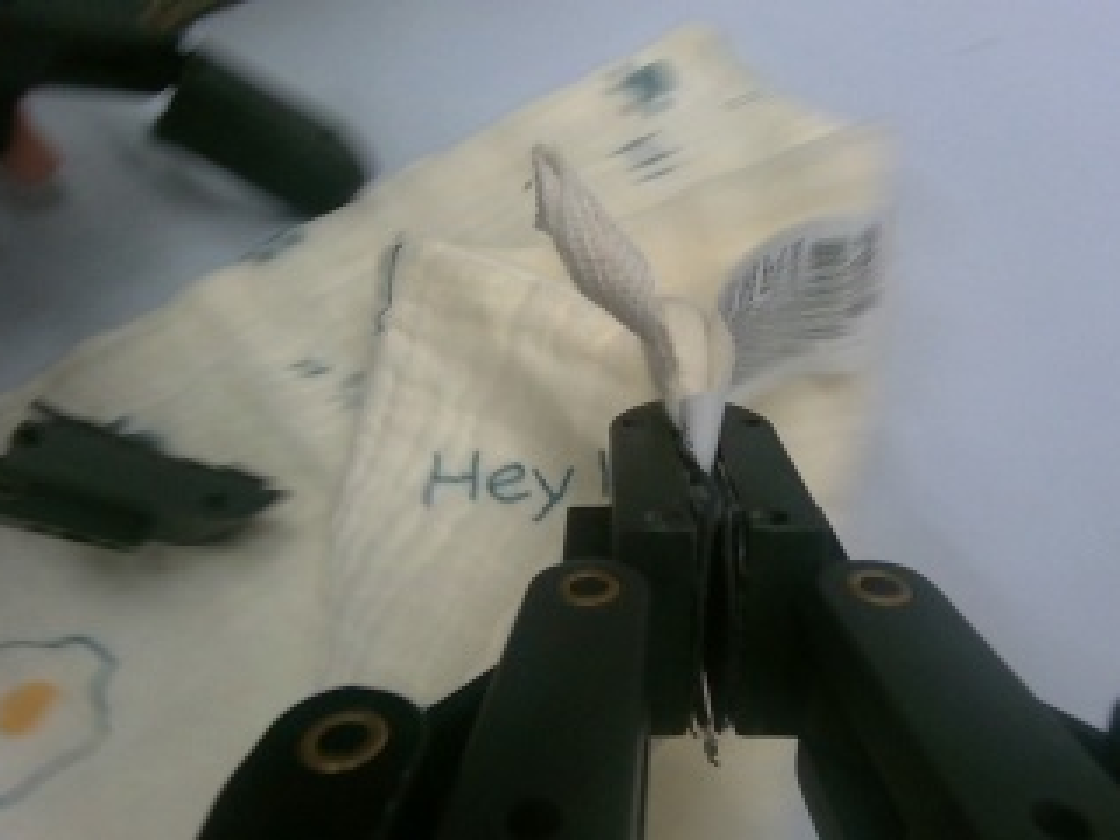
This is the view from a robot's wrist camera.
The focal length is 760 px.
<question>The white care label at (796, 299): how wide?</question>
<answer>26 mm</answer>
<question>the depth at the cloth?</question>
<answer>156 mm</answer>
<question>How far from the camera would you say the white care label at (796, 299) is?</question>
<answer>151 mm</answer>
